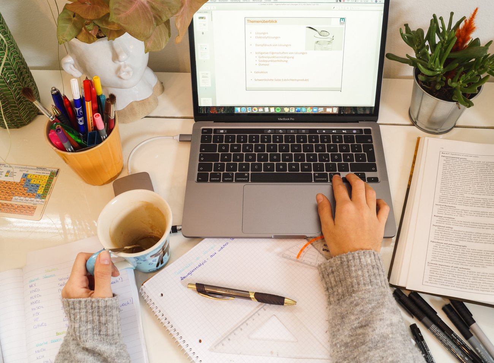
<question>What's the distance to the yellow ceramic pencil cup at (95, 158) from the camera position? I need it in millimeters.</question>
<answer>It's about 721 mm away.</answer>
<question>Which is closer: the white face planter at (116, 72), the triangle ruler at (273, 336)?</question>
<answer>It's the triangle ruler.</answer>
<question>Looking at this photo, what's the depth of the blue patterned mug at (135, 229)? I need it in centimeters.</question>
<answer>Approximately 69.4 cm.</answer>
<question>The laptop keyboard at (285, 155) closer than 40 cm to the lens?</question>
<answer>No.</answer>
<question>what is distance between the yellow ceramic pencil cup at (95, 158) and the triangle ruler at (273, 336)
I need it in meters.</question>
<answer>Somewhere around 0.343 m.</answer>
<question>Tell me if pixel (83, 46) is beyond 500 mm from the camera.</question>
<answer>Yes.</answer>
